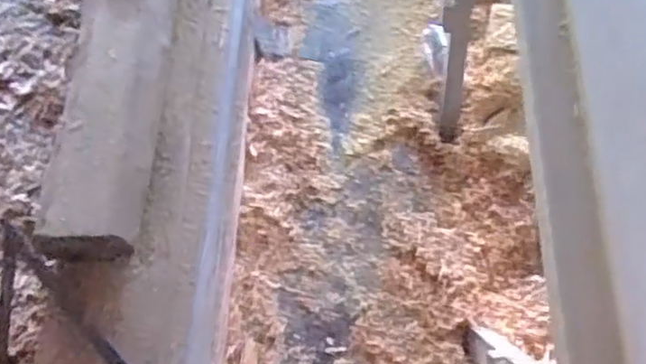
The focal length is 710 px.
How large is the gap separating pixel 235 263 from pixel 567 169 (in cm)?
91.5

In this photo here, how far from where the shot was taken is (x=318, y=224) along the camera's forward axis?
1493 millimetres

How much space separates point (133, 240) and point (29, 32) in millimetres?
839

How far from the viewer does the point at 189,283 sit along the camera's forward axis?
116.3 centimetres

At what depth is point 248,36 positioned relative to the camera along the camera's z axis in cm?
168.7

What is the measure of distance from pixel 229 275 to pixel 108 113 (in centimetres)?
43.1

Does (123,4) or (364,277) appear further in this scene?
(364,277)

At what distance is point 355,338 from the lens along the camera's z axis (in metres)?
1.379

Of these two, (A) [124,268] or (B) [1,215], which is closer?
(A) [124,268]

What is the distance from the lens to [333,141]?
5.237 feet

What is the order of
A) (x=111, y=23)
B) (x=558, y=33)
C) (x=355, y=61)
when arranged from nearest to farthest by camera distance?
(x=558, y=33)
(x=111, y=23)
(x=355, y=61)

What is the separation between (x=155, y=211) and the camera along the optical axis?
3.780ft

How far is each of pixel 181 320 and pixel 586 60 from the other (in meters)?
0.742

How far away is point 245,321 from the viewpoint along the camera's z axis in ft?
4.546

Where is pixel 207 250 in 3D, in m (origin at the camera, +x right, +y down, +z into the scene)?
(-0.200, 0.120, 1.241)

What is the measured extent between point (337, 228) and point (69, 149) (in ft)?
1.950

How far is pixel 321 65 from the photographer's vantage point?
1696 mm

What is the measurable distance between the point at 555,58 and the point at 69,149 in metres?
0.737

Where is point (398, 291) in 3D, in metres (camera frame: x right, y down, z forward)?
(0.154, 0.222, 1.423)

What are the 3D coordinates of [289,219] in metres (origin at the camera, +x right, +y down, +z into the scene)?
(-0.071, 0.080, 1.492)

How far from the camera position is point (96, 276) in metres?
1.096

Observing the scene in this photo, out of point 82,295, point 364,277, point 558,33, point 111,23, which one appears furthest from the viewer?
point 364,277

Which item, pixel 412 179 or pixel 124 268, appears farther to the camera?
pixel 412 179
